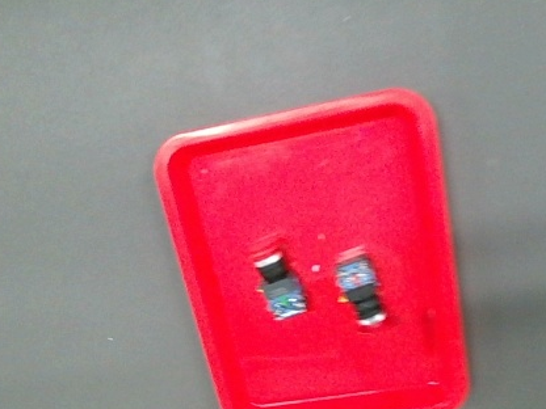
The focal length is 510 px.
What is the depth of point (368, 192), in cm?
50.0
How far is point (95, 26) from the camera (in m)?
0.474
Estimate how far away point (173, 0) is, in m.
0.461
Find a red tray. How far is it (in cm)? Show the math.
Location: (331, 180)
Opposite edges: (189, 297), (451, 245)
Size in the image = √((451 − 189)² + (297 − 245)²) = 267 px
True size ≈ 26.8 cm
Distance = focal length × true size ÷ size in the image = 510 × 26.8 ÷ 267 = 51.2 cm
